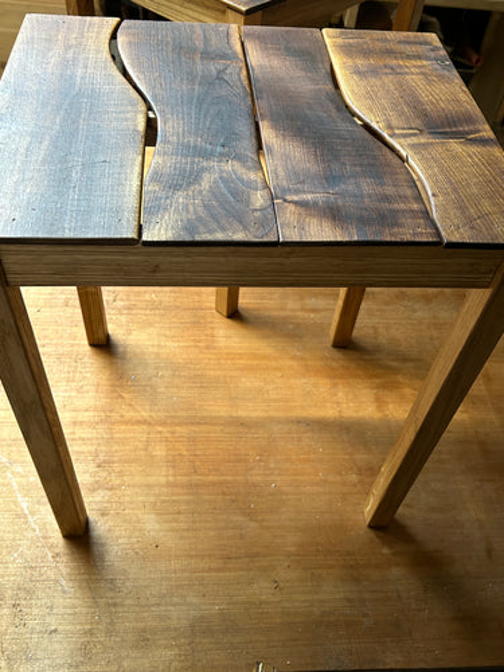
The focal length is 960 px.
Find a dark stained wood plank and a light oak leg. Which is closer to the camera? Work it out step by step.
Dark stained wood plank: at (199, 135), depth ≈ 107.8 cm
Light oak leg: at (346, 316), depth ≈ 150.4 cm
Comparison: 107.8 < 150.4
Closer: dark stained wood plank
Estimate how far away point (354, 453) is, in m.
1.426
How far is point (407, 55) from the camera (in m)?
1.236
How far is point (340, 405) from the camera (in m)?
1.484
